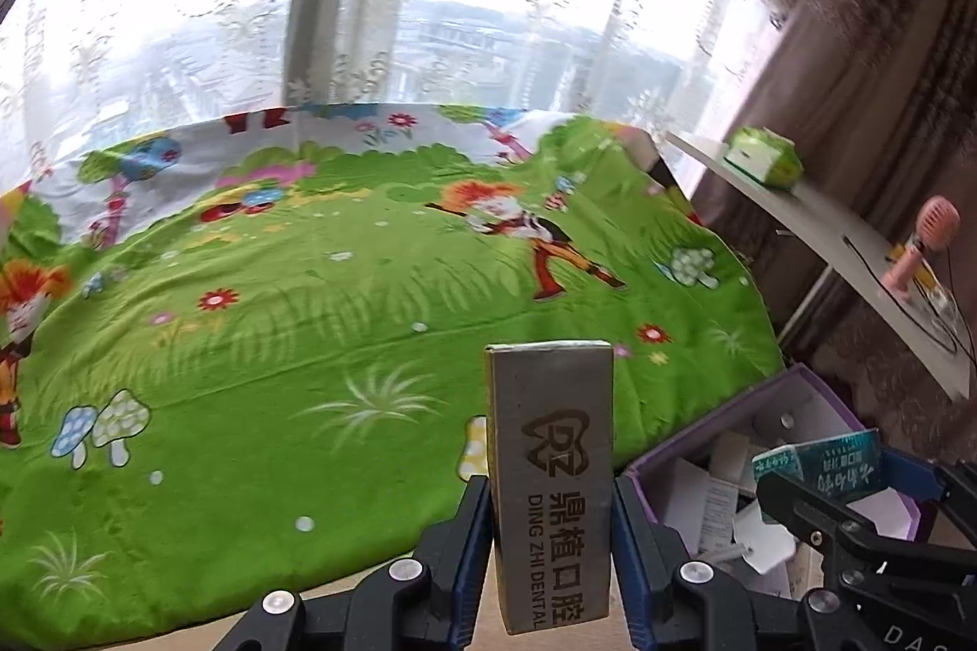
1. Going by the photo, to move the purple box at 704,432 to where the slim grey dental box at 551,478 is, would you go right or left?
left
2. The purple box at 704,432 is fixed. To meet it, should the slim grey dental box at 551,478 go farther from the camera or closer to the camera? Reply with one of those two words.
farther
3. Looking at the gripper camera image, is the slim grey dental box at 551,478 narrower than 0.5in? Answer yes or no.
no
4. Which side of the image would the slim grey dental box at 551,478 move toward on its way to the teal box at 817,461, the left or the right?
right
